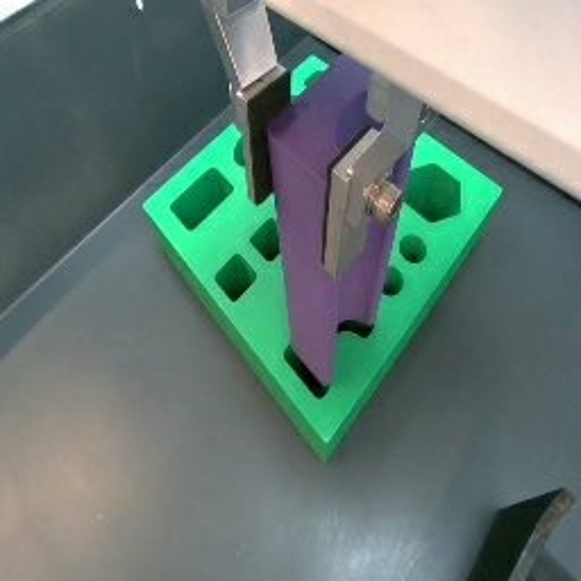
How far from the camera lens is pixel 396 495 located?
26.1 cm

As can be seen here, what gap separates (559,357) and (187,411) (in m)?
0.31

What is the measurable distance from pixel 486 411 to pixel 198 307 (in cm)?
25.5

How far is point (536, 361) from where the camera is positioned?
29.3cm

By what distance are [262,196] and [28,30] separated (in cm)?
28.7

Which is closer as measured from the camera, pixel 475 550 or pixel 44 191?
pixel 475 550

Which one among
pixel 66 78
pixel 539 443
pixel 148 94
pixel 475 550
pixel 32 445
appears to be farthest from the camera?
pixel 148 94

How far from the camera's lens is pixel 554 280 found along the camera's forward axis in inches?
12.67

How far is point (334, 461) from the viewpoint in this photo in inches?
10.72

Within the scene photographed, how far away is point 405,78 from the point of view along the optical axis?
75mm

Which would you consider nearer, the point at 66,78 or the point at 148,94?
the point at 66,78

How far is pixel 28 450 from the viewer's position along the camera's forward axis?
0.952 ft

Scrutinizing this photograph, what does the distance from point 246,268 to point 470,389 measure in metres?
0.20

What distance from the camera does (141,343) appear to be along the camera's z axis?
0.32 m

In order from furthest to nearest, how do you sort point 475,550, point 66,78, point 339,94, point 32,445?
point 66,78 > point 32,445 > point 475,550 > point 339,94

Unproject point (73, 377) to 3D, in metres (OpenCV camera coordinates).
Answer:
(-0.187, 0.059, 0.313)

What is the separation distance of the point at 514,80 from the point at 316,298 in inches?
4.62

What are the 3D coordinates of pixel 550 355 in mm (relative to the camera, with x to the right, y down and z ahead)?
(224, 41, 295)

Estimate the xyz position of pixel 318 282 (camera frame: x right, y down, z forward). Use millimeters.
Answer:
(16, -3, 163)

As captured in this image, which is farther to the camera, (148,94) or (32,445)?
(148,94)

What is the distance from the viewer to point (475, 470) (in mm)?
264

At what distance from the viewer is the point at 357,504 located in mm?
260

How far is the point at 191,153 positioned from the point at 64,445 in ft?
0.86
